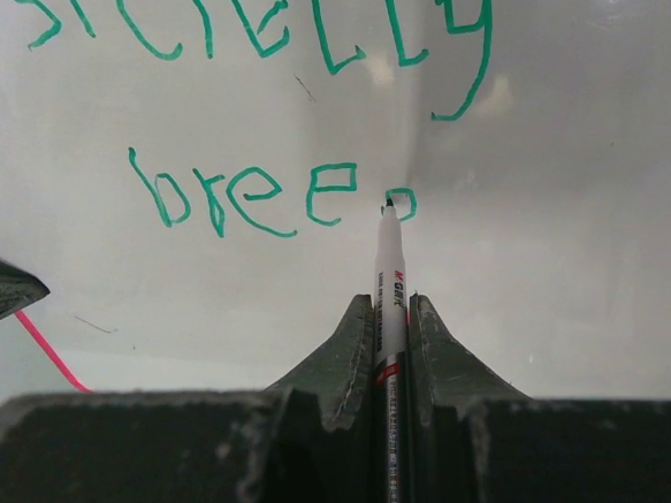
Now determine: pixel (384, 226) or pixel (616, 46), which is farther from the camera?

Pixel (384, 226).

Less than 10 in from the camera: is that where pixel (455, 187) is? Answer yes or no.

Yes.

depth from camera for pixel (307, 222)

8.3 in.

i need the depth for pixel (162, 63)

6.9 in.

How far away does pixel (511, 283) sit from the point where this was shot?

8.3 in.

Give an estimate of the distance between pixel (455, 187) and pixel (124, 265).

6.5 in.

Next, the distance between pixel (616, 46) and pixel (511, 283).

4.1 in.

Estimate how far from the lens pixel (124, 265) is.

9.9 in.

